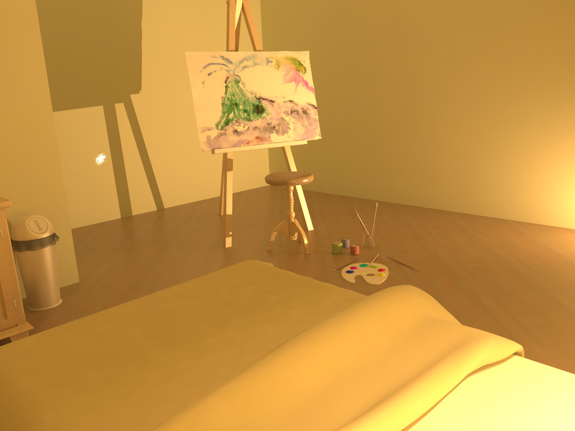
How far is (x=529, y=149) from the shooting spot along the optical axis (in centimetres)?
396

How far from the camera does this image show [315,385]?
1229mm

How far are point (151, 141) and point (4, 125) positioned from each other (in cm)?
223

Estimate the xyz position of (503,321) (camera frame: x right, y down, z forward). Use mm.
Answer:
(1055, 516, 2426)

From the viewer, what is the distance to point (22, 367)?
1.38m

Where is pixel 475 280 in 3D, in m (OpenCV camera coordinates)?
(1.11, 0.38, 2.94)

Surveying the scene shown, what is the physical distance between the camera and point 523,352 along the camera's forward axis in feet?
4.65

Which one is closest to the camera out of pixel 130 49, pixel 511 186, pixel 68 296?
pixel 68 296

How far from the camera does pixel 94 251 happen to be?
12.6 feet

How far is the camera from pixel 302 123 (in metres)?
4.03

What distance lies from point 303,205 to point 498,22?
2.11 m

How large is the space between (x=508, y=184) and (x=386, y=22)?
1851 mm

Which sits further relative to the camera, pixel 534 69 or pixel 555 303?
pixel 534 69

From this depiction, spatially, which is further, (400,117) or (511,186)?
(400,117)

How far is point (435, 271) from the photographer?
3.10 meters

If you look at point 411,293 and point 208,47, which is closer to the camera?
point 411,293

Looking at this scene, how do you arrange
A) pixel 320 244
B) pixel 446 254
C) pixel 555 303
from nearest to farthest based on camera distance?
pixel 555 303 → pixel 446 254 → pixel 320 244

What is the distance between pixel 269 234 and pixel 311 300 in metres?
2.34

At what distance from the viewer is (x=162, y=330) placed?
61.5 inches

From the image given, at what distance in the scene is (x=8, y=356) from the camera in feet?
4.74

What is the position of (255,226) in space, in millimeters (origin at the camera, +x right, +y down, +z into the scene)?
(-281, 95, 4334)

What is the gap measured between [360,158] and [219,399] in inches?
168

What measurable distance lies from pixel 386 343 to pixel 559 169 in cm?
310
